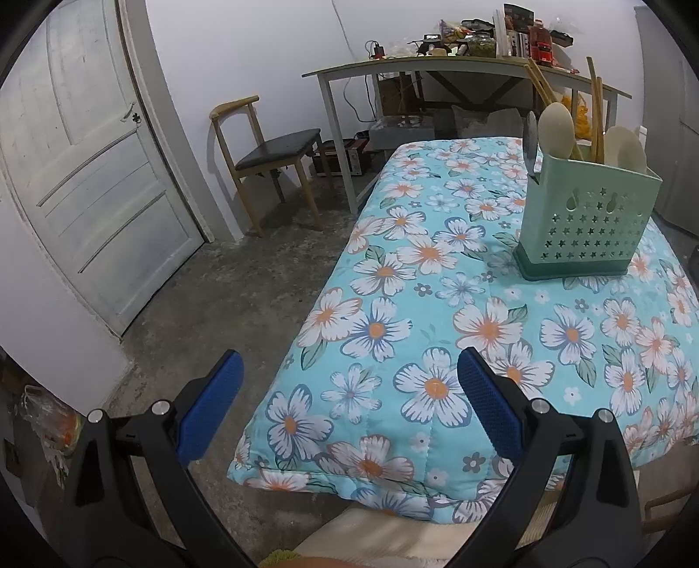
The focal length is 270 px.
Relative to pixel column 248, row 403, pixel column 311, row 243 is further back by 49.9 centimeters.
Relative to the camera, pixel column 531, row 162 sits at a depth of 20.1 centimeters.
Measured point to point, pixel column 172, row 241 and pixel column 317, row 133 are 97.1 centimeters apart.
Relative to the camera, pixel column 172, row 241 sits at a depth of 124.6 centimeters.
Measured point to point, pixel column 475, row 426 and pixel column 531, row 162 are 24.1 centimeters apart.
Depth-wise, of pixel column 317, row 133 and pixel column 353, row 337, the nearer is pixel column 353, row 337.
